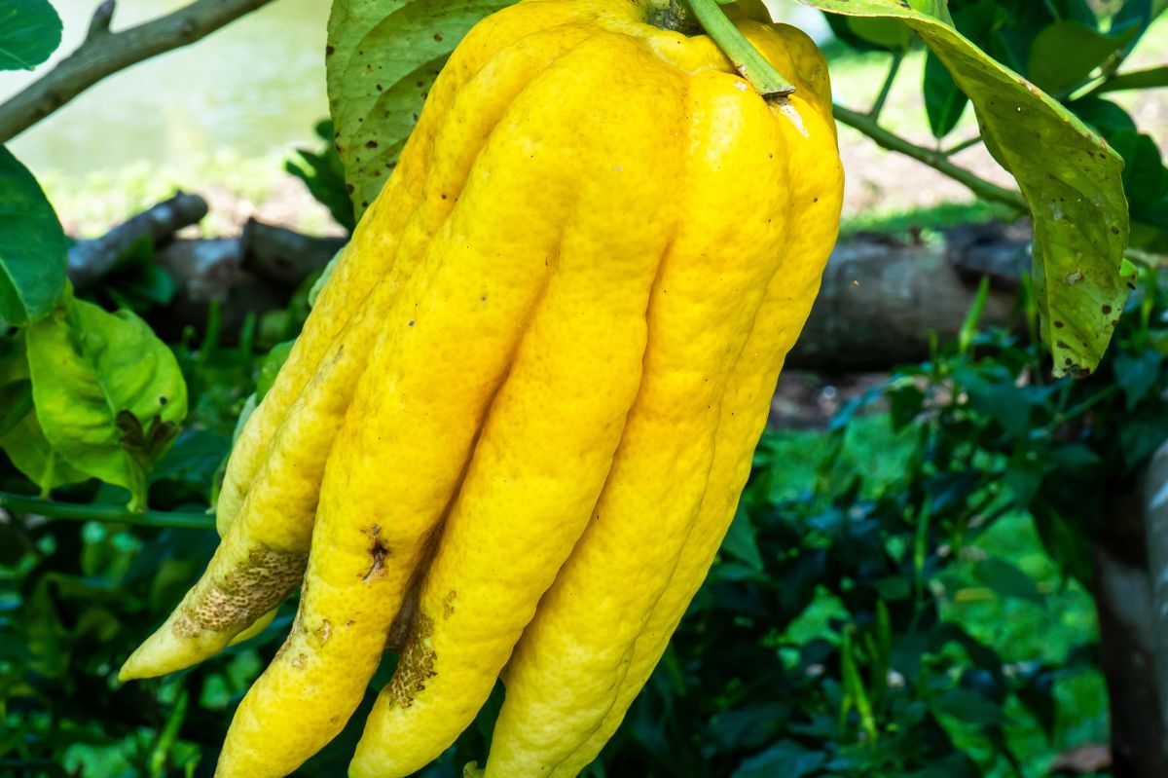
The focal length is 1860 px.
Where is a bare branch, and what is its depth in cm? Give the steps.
Position in the image: (930, 159)
Opposite edges: (834, 110), (1028, 210)
Apparent size = sqrt((1028 - 834)**2 + (210 - 110)**2) = 218 px
Physical size ~ 6.6 cm
Depth = focal length * physical size / apparent size = 1860 * 6.6 / 218 = 56.3 cm
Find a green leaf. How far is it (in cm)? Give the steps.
Position in the image: (106, 392)
Opposite edges: (66, 306), (144, 507)
Apparent size = sqrt((144 - 66)**2 + (507 - 306)**2) = 216 px
Physical size ~ 6.0 cm
Depth = focal length * physical size / apparent size = 1860 * 6.0 / 216 = 51.7 cm
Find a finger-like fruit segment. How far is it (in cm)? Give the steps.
Position in the image: (754, 364)
Opposite edges: (573, 773), (819, 55)
Apparent size = sqrt((819 - 573)**2 + (773 - 55)**2) = 759 px
Physical size ~ 16.9 cm
Depth = focal length * physical size / apparent size = 1860 * 16.9 / 759 = 41.4 cm
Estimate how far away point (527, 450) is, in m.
0.39
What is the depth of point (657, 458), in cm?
39.8
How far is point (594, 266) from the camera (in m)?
0.39
